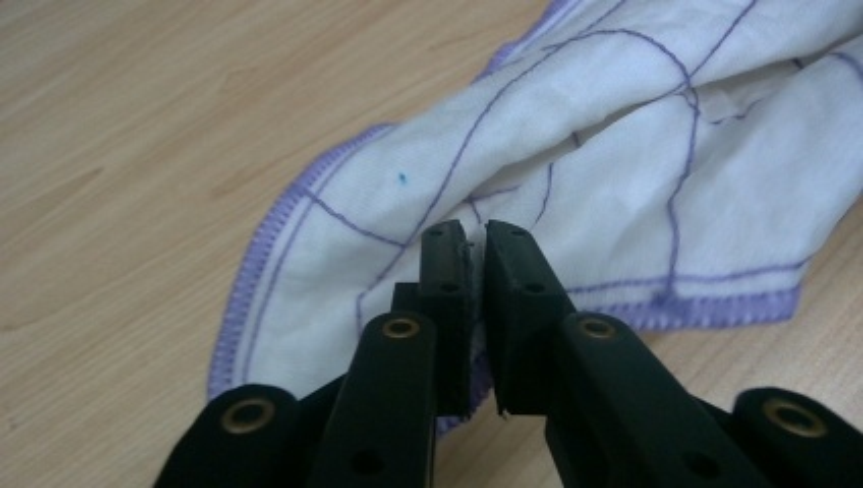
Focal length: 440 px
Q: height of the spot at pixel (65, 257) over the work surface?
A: about 0.0 cm
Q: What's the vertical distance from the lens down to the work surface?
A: about 14.0 cm
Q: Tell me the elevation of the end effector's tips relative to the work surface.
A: about 4.0 cm
